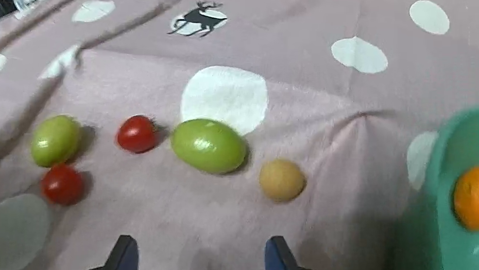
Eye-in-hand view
grip width for the pale yellow round fruit seen at [282, 180] - 1in
lens-to-cherry tomato seen at [61, 184] distance - 7in
closer one (the green bowl, the pale yellow round fruit seen at [282, 180]) - the green bowl
